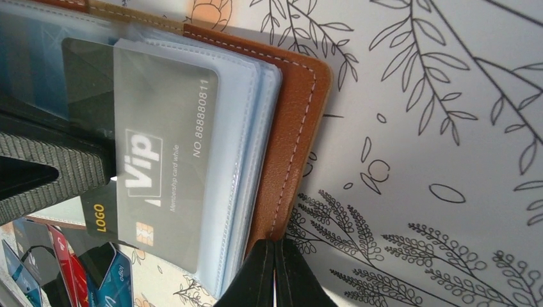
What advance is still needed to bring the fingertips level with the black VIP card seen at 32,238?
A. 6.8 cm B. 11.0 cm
B
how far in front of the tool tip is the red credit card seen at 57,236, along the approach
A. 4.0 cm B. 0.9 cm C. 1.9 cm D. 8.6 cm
D
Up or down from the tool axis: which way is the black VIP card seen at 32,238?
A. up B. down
B
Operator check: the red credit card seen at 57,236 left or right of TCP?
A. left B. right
A
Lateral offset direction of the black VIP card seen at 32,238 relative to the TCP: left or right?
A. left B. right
A
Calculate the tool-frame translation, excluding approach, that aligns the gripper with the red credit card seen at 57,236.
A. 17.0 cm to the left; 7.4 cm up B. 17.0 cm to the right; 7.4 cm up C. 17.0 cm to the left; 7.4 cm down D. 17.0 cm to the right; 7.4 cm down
C
